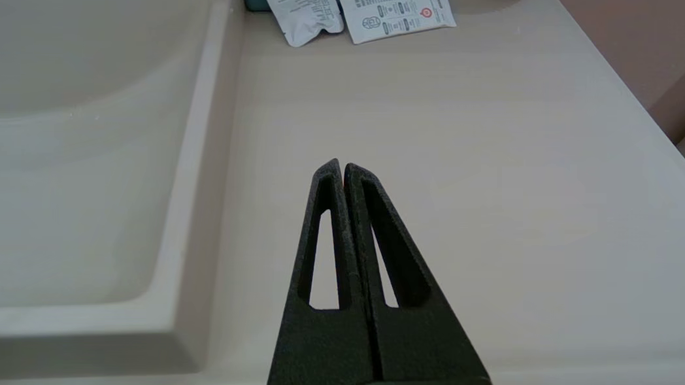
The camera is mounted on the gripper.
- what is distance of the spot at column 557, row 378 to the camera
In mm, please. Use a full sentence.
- Judging by eye, the spot at column 557, row 378 is 239 millimeters from the camera.
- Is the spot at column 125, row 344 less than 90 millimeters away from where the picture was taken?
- No.
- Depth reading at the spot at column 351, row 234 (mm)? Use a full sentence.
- The estimated depth of the spot at column 351, row 234 from the camera is 100 millimeters.
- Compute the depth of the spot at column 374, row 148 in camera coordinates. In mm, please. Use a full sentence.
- The range from the camera to the spot at column 374, row 148 is 343 millimeters.
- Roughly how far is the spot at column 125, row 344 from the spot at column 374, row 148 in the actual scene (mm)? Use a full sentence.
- The spot at column 125, row 344 and the spot at column 374, row 148 are 225 millimeters apart.
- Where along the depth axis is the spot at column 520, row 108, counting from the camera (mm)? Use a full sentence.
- The spot at column 520, row 108 appears at a camera distance of 379 millimeters.
